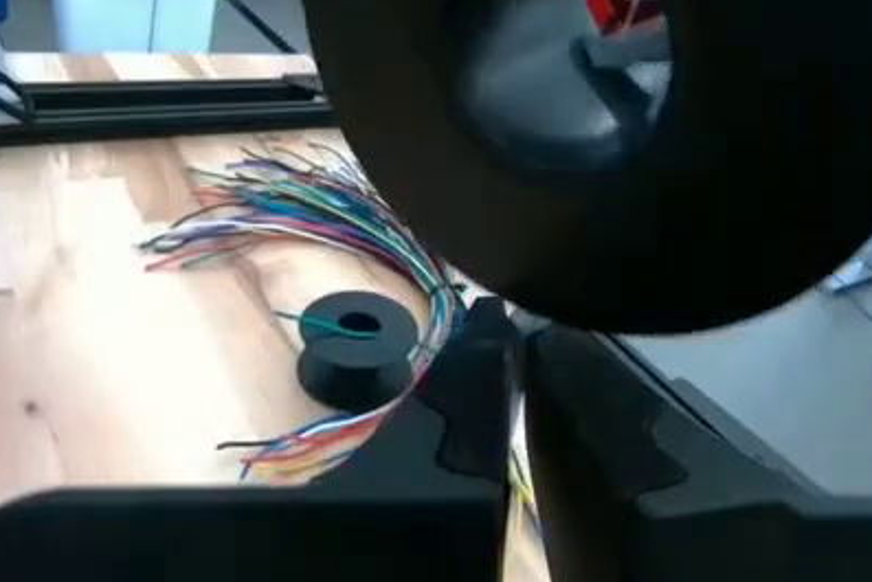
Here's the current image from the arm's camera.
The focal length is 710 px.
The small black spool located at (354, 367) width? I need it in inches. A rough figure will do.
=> 2
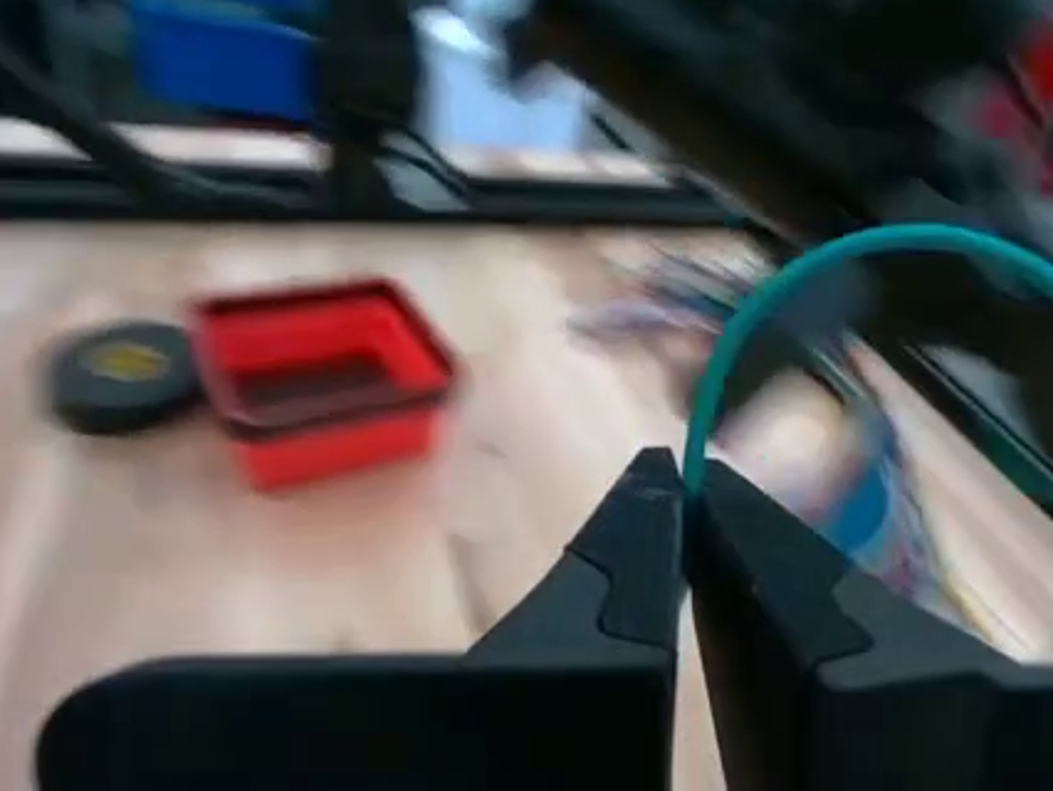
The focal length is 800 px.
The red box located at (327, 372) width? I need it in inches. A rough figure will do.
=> 5
